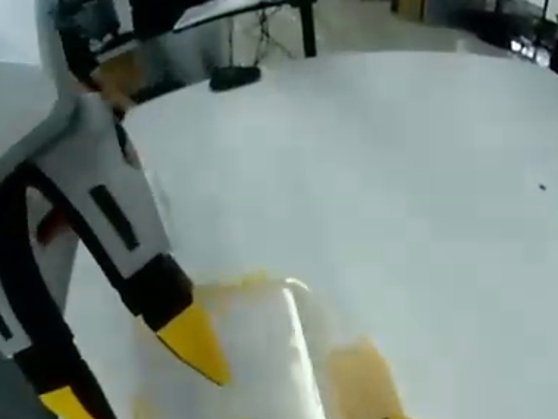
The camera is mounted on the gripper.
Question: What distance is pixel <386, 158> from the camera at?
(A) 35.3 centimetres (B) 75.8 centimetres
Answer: A

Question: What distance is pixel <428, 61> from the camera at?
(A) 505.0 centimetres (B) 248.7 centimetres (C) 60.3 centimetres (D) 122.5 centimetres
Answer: C

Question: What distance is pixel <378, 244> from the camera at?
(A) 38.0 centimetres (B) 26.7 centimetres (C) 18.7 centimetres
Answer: B

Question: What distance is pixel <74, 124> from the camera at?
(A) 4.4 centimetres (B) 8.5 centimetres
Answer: B

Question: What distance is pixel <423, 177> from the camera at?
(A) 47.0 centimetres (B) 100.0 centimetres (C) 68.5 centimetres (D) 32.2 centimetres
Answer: D

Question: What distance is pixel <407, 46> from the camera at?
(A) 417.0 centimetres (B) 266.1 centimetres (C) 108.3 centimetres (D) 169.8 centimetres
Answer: B

